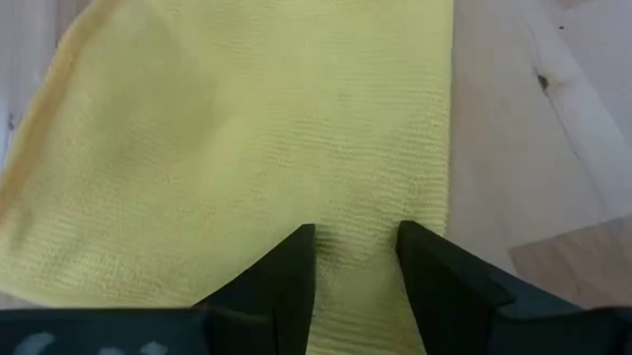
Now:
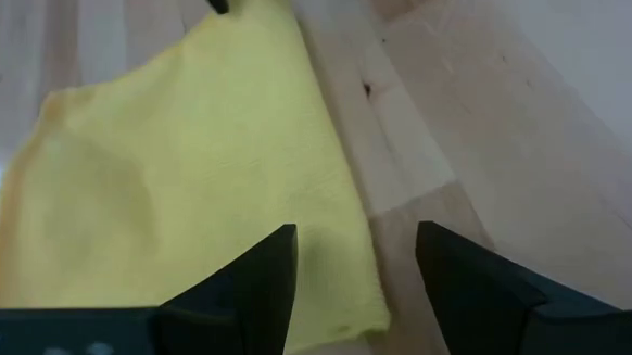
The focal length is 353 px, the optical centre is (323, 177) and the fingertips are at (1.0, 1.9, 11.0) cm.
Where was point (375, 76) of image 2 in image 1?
[553, 67]
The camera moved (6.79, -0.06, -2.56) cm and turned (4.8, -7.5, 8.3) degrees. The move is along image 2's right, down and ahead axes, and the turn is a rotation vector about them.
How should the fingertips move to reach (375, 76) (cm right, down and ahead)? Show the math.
Match in image 1: (553, 67)
Lens distortion: small
With the camera's turn undone = (553, 67) rotated by (-4.8, 7.5, -8.3) degrees = (599, 52)
Disparity in x = 599 − 375 = 224 px
Pixels from centre = 599 − 323 = 276 px
Depth = (focal length × move right − pixels from centre × move ahead) / disparity = (353 × 6.79 − 276 × (-2.56)) / 224 = (2396.87 − (-706.56)) / 224 = 3103.43 / 224 = 13.9 cm
Right of the camera = (x − centre x) × depth / focal length = (375 − 323) × 13.9 / 353 = 2.0 cm
Down from the camera = (y − centre y) × depth / focal length = (76 − 177) × 13.9 / 353 = -4.0 cm
From the fingertips = (right, down, depth) − fingertips = (2.0, -4.0, 13.9) − (1.0, 1.9, 11.0) = (1.0, -5.9, 2.9) cm
Is that point where the fingertips would close? no
